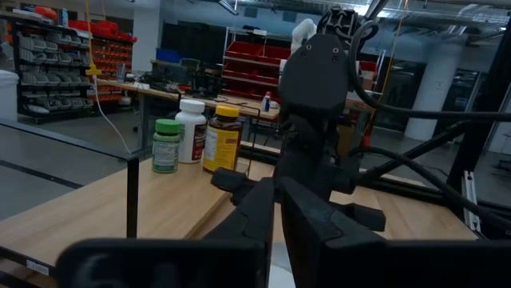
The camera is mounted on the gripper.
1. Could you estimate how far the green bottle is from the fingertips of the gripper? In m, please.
about 0.402m
